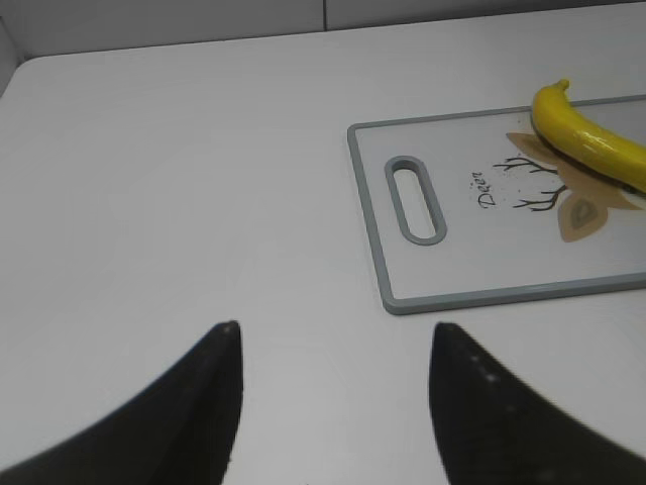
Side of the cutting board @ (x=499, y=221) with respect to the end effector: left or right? right
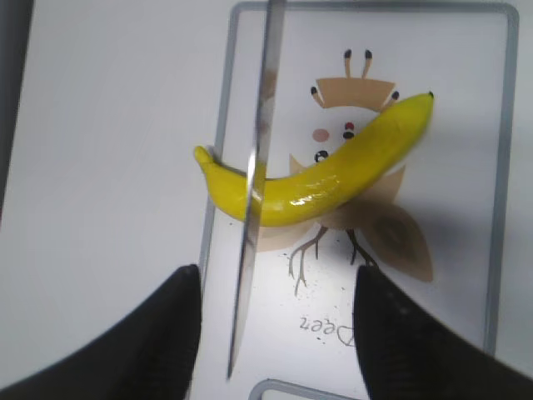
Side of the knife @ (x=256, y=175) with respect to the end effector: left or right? left
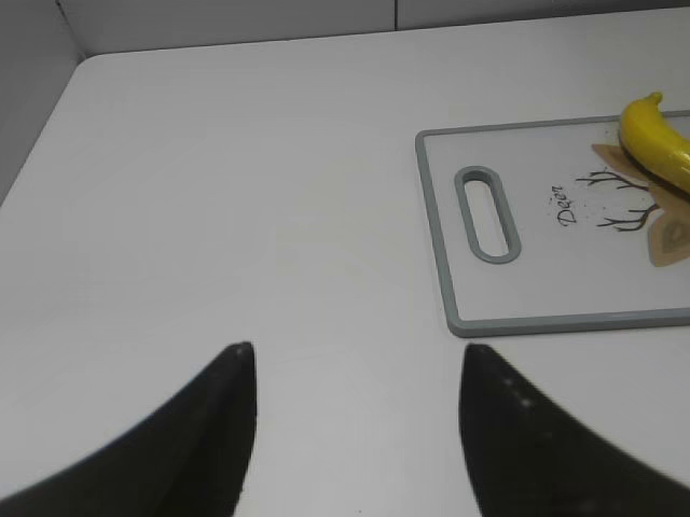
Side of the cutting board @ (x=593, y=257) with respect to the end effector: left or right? right
